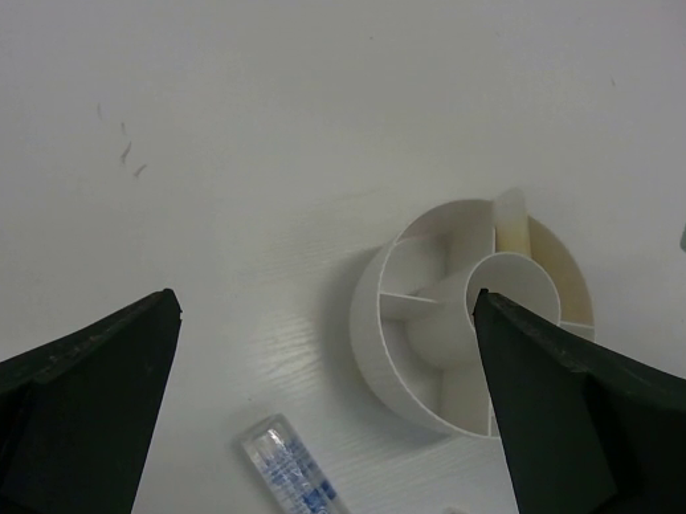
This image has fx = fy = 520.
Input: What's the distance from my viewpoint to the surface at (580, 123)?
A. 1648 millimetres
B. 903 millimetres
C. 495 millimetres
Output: C
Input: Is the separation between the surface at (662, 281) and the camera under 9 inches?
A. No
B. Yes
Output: A
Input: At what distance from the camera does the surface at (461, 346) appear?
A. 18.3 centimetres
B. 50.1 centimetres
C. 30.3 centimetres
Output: C
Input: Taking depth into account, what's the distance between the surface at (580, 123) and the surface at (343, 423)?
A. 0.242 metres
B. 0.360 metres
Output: B
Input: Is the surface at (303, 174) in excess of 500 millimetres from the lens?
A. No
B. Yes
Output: A
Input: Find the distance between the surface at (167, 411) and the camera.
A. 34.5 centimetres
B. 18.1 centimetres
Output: A
